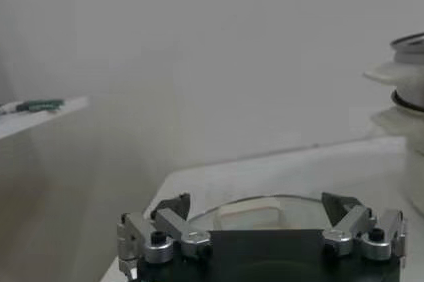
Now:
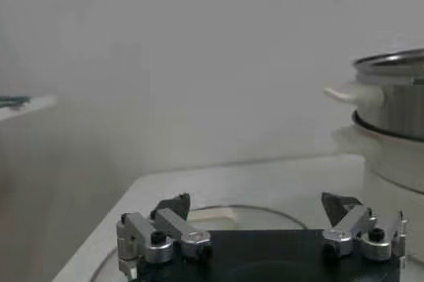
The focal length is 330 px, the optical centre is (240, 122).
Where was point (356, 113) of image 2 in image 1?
[396, 94]
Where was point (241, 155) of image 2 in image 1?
[271, 146]
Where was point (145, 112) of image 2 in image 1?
[173, 108]
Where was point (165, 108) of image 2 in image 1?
[193, 103]
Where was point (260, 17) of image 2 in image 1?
[283, 5]
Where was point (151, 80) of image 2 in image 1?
[177, 76]
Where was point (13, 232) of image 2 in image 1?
[52, 233]
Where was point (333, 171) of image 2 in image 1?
[367, 156]
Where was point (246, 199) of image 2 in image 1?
[283, 189]
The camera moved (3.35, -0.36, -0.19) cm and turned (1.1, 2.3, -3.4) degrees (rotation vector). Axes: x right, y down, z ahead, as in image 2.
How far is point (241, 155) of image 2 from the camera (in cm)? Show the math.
Match in image 1: (271, 146)
Lens distortion: small
Corrected for the turn = (271, 146) rotated by (-1.1, -2.3, 3.4) degrees = (256, 154)
Disparity in x = 256 − 241 = 15 px
Pixels from centre = 256 − 240 = 16 px
Depth = (focal length × move right − pixels from centre × move ahead) / disparity = (330 × 3.35 − 16 × (-0.19)) / 15 = (1105.5 − (-3.04)) / 15 = 1108.54 / 15 = 73.9 cm
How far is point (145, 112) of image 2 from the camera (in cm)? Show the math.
Match in image 1: (173, 108)
Lens distortion: small
Corrected for the turn = (173, 108) rotated by (-1.1, -2.3, 3.4) degrees = (160, 110)
Disparity in x = 160 − 145 = 15 px
Pixels from centre = 160 − 240 = -80 px
Depth = (focal length × move right − pixels from centre × move ahead) / disparity = (330 × 3.35 − (-80) × (-0.19)) / 15 = (1105.5 − 15.2) / 15 = 1090.3 / 15 = 72.7 cm
